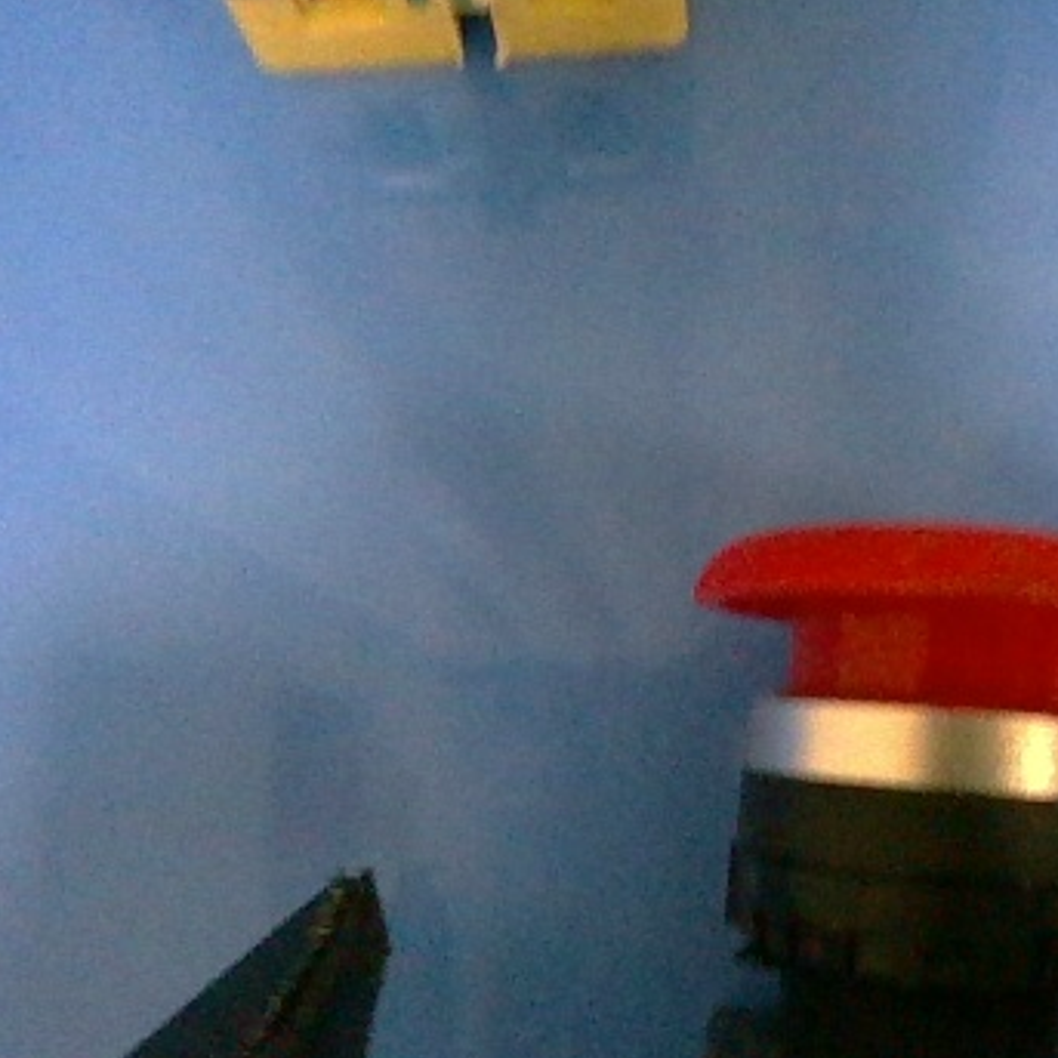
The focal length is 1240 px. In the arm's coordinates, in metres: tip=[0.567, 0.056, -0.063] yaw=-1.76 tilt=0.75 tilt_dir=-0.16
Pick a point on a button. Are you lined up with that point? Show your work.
Button: at (957, 587)
Where the gripper would land if lowered straight down: (788, 888)
Gap right in the image ≈ 0.010 m
Gap up in the image ≈ 0.019 m
Image right, in the arm's axes = (cos(yaw), sin(yaw)) = (cos(-1.76), sin(-1.76)) = (-0.188, -0.982)
Image up, in the arm's axes = (-sin(yaw), cos(yaw)) = (0.982, -0.188)
Move = gap right × image right + gap up × image up = 0.010 × (-0.188, -0.982) + 0.019 × (0.982, -0.188) = (0.017, -0.013) m
Target = tip + move = (0.567, 0.056) + (0.017, -0.013) = (0.584, 0.043) m
Distance to move = √(0.017² + (-0.013)²) = 0.021 m
Lined up (within 0.02 m)? 0.021 ≥ 0.02, so no
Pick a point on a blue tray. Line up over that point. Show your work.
Blue tray: at (100, 485)
Where the gripper would land if lowered straight down: (788, 888)
Gap right in the image ≈ -0.066 m
Gap up in the image ≈ 0.037 m
Image right, in the arm's axes = (cos(yaw), sin(yaw)) = (cos(-1.76), sin(-1.76)) = (-0.188, -0.982)
Image up, in the arm's axes = (-sin(yaw), cos(yaw)) = (0.982, -0.188)
Move = gap right × image right + gap up × image up = -0.066 × (-0.188, -0.982) + 0.037 × (0.982, -0.188) = (0.049, 0.058) m
Target = tip + move = (0.567, 0.056) + (0.049, 0.058) = (0.616, 0.114) m
Distance to move = √(0.049² + 0.058²) = 0.076 m
Lined up before moving (within 0.02 m)? 0.076 ≥ 0.02, so no
